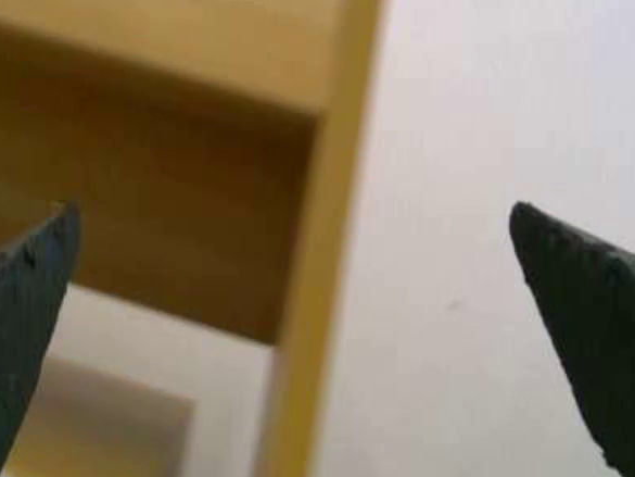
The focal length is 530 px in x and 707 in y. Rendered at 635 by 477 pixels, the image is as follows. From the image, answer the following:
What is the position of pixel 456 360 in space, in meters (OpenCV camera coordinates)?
(0.236, 0.158, 0.950)

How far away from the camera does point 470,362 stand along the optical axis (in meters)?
0.951

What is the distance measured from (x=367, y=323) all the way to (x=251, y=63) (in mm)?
687

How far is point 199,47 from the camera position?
11.64 inches

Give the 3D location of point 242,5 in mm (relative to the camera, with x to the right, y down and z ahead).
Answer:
(-44, -101, 301)

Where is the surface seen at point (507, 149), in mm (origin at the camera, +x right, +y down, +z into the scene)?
(330, -118, 970)

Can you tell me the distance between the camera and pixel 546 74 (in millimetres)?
981

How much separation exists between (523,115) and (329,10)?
0.760 metres

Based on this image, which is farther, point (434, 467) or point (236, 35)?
point (434, 467)

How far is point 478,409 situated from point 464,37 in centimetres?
49.2

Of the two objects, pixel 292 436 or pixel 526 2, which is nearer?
pixel 292 436

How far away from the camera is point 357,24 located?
0.305 metres

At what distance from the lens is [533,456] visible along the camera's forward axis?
3.105 ft

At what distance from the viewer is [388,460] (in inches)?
36.85

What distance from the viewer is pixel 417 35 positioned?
3.199 ft

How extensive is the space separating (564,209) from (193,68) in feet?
2.519

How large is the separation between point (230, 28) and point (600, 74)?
88.7cm

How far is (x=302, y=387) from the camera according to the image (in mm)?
282

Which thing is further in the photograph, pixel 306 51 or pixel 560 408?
pixel 560 408

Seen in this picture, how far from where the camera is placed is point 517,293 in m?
0.959

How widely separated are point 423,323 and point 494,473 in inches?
8.73
